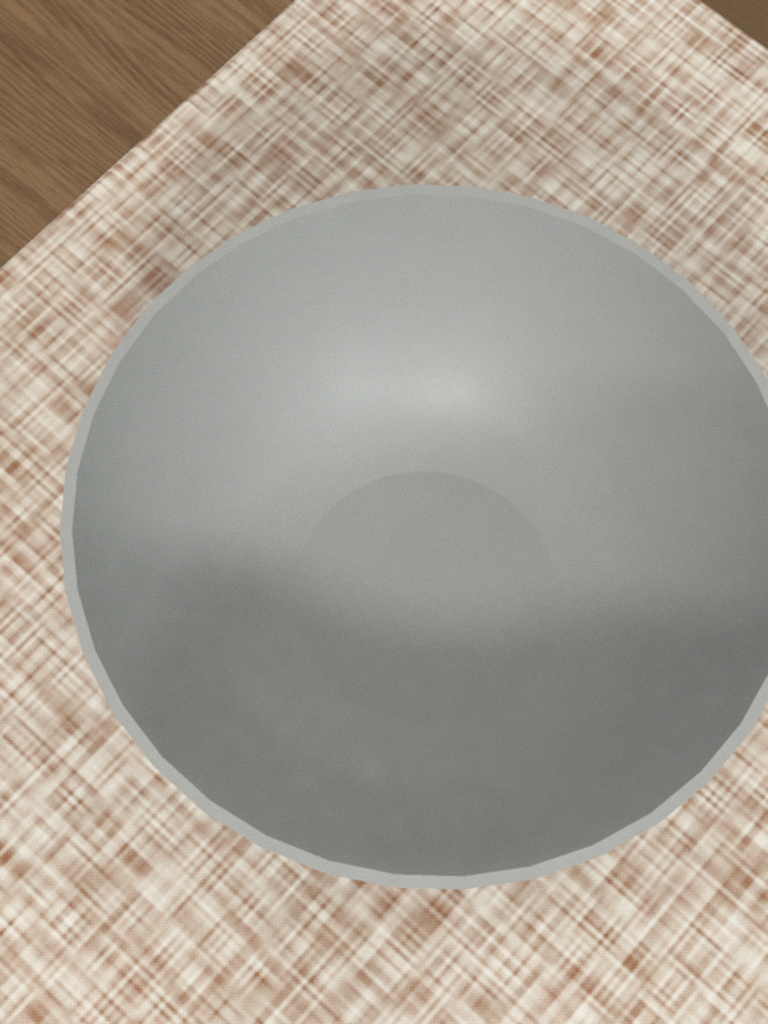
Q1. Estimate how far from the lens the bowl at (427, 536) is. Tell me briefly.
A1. The bowl at (427, 536) sits about 50.9cm away.

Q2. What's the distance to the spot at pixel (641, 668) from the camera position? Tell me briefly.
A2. It's 48.2cm away.

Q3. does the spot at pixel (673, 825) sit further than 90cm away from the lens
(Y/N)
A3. N

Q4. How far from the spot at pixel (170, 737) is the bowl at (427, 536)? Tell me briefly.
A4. About 10.7cm.

